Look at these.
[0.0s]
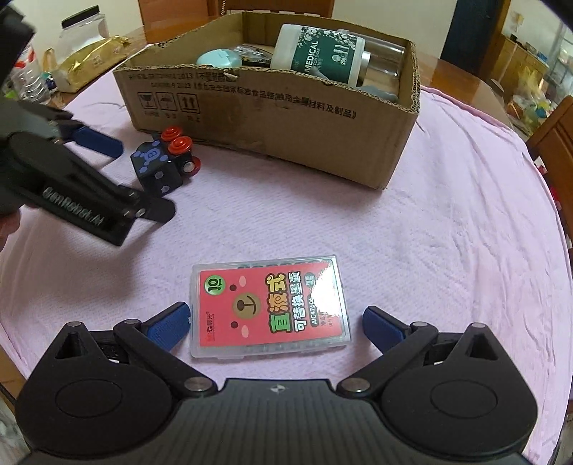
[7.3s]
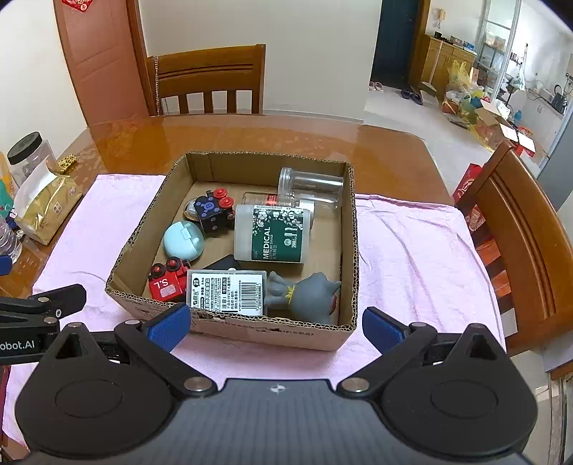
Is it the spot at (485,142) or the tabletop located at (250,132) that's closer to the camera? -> tabletop located at (250,132)
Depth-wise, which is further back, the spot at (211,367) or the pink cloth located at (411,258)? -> pink cloth located at (411,258)
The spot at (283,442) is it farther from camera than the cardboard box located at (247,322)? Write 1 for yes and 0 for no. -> 0
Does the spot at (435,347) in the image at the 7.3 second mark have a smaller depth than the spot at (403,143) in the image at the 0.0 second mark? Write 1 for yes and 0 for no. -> 1
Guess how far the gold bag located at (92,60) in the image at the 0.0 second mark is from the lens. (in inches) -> 11.8
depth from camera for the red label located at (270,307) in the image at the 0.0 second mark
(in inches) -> 5.7
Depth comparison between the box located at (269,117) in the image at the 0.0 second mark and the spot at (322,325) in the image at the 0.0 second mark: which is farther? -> box located at (269,117) in the image at the 0.0 second mark
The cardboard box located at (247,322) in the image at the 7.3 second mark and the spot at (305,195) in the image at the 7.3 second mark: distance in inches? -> 8.0
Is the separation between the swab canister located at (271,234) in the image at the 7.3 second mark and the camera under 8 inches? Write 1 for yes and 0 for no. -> 0
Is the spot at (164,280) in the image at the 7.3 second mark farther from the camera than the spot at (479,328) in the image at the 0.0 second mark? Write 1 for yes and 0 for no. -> 1
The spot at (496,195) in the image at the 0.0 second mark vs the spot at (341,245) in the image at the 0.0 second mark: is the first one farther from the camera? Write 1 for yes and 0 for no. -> 1
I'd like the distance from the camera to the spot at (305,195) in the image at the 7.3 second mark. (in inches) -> 14.2
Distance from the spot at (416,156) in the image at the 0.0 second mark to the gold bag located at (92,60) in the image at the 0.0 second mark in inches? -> 20.9
